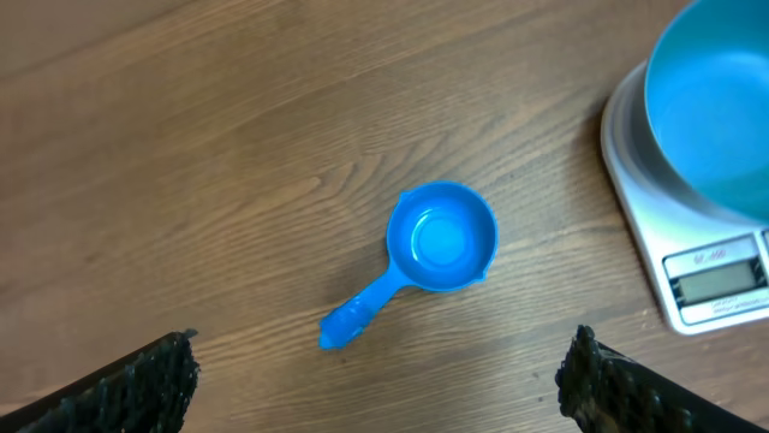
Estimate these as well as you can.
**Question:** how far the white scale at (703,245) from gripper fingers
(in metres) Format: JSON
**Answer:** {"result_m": 0.320}

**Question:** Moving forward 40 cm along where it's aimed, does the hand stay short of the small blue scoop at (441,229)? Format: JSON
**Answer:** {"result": false}

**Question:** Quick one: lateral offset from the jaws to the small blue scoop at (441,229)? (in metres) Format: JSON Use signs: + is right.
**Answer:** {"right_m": 0.050}

